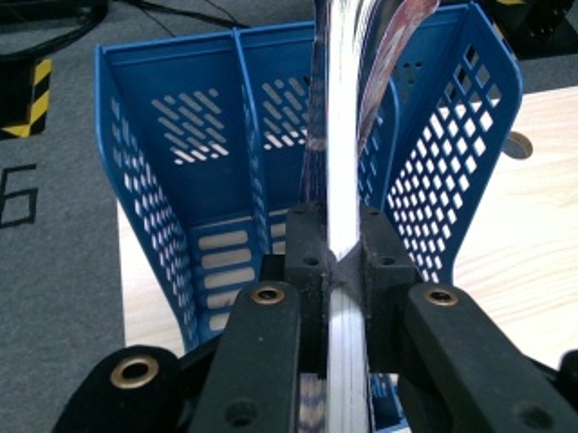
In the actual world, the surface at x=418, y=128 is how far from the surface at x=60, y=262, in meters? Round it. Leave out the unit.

1.09

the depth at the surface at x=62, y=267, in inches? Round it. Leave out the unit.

44

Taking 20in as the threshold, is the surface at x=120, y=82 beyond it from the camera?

No.

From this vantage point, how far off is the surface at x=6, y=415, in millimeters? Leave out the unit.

951

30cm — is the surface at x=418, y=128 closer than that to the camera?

No.

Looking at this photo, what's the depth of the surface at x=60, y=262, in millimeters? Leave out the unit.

1113

